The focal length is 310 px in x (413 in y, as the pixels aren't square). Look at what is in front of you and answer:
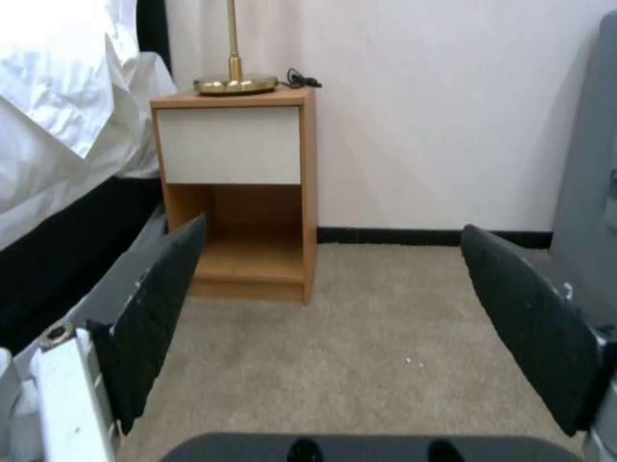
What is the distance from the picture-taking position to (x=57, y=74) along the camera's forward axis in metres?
0.50

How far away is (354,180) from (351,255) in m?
0.20

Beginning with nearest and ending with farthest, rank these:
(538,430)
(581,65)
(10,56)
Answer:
(10,56), (538,430), (581,65)

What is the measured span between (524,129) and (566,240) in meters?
0.30

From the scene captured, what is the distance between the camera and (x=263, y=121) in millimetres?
757

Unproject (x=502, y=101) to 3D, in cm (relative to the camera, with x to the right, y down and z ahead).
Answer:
(61.2, -30.5, 98.5)

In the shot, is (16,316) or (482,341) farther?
(482,341)

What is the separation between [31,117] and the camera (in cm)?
48.7

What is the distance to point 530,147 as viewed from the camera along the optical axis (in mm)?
1012

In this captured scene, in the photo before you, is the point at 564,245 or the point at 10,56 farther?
the point at 564,245

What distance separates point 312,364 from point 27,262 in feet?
1.83

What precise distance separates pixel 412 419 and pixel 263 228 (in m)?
0.68

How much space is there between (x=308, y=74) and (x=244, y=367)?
2.353ft

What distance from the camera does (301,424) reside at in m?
0.61

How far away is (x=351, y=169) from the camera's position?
1105 mm

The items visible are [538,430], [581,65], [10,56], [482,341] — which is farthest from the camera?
[581,65]

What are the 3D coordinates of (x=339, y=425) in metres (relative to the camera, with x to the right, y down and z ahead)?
(0.058, 0.288, 0.608)

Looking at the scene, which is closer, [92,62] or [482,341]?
[92,62]

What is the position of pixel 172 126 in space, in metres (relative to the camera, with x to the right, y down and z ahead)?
(-0.343, -0.195, 0.783)

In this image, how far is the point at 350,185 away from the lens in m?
1.12

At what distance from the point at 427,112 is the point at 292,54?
1.527ft

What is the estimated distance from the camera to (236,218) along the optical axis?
115.5 centimetres

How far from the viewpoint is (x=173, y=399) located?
25.87 inches
